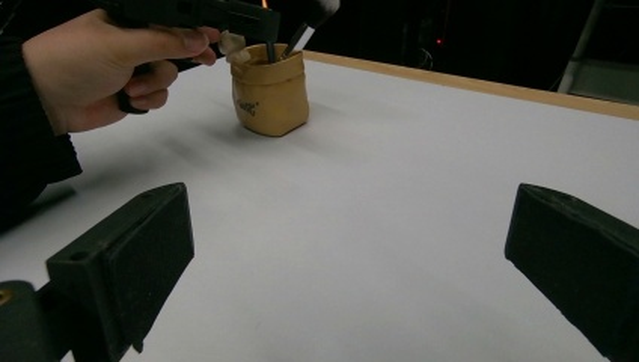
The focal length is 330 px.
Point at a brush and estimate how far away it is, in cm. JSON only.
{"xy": [320, 15], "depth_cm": 30.2}
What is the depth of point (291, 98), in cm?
33.2
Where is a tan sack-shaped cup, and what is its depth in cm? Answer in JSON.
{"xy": [269, 83], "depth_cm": 31.3}
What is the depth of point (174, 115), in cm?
41.6
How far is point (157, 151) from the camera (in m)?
0.341
